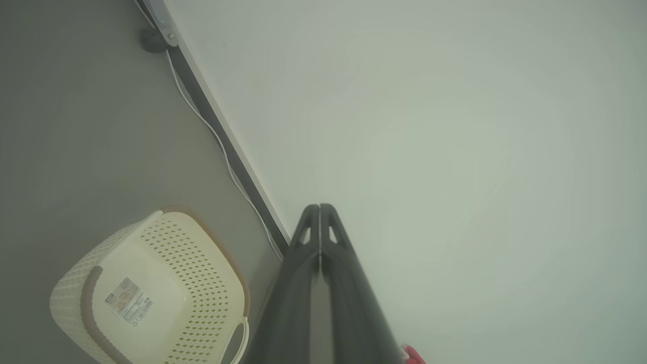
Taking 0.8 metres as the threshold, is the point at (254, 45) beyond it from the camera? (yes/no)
No
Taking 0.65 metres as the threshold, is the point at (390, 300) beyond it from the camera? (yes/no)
Yes
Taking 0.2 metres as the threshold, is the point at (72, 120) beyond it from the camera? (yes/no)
Yes
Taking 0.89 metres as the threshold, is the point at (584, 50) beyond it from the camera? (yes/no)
No
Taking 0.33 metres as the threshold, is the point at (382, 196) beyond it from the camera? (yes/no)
Yes
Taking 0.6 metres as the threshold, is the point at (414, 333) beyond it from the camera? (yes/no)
Yes
